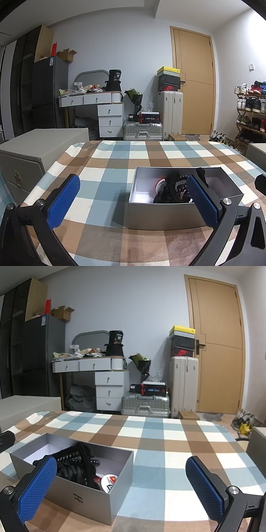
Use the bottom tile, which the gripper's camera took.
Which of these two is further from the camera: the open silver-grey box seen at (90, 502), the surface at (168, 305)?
That would be the surface at (168, 305).
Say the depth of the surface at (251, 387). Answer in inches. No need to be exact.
About 71 inches.
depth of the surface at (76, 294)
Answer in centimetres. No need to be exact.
199 centimetres or so.
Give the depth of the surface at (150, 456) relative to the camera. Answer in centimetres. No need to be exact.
I'd say 31 centimetres.
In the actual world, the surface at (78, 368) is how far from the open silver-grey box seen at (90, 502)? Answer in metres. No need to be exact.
Approximately 1.78 metres.
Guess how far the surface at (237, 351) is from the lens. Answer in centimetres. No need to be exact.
184 centimetres or so.
